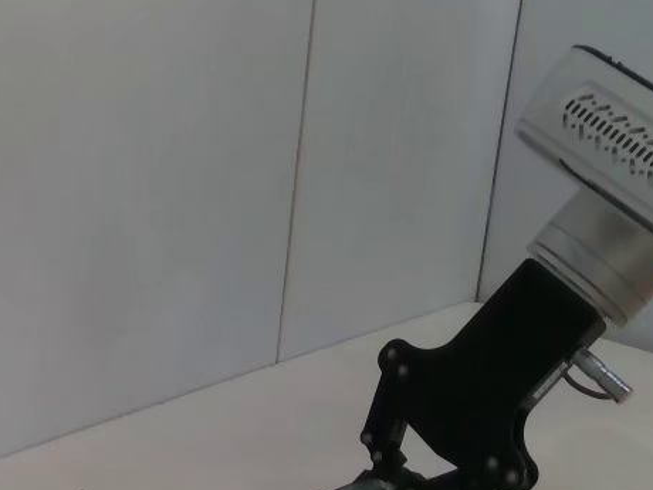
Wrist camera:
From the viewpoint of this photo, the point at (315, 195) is 77.2 cm away.
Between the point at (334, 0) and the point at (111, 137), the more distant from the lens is the point at (334, 0).
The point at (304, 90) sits 72.6 cm from the camera.
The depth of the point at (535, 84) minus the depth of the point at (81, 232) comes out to 40.8 cm.
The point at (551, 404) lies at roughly 77.9 cm from the camera.
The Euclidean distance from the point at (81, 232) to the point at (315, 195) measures 24.7 cm.
